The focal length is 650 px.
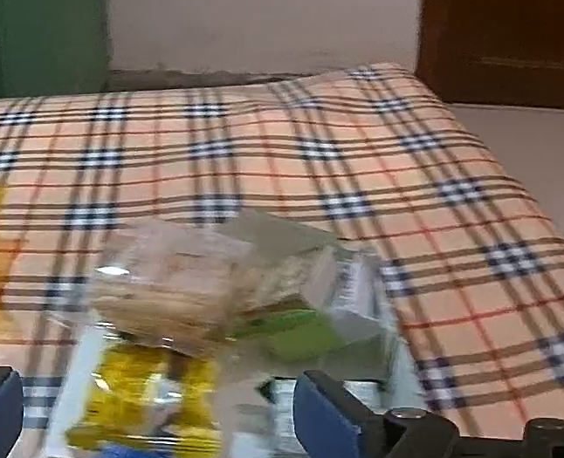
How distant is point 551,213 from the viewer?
1.38m

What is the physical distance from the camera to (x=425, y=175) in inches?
21.48

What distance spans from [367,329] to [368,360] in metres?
0.02

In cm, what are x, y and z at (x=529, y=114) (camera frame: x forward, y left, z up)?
(184.5, -76.0, 33.7)

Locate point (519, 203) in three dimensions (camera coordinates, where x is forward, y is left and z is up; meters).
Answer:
(0.504, -0.195, 0.020)

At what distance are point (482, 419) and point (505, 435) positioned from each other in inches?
0.63

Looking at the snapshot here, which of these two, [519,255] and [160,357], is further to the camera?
[519,255]

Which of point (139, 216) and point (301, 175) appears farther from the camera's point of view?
point (301, 175)

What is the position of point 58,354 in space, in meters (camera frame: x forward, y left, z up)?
(0.340, 0.123, -0.071)

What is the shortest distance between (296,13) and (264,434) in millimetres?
1525

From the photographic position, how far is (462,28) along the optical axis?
1.73 m

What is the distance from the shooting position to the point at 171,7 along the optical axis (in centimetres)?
160.8

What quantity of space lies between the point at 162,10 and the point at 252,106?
3.533 feet

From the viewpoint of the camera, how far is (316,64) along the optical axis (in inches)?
68.86

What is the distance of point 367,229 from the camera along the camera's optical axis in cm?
47.5

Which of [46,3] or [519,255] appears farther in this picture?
[46,3]

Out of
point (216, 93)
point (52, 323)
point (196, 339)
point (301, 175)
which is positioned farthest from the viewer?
point (216, 93)

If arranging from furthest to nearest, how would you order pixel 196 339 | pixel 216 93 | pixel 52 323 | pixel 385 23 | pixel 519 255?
pixel 385 23 > pixel 216 93 > pixel 519 255 > pixel 52 323 > pixel 196 339

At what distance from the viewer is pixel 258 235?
0.39 m

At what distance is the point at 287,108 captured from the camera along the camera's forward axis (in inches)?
25.59

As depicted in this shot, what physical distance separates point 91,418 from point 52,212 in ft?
0.79

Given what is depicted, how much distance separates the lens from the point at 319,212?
19.56 inches

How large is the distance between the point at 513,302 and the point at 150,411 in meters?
0.24
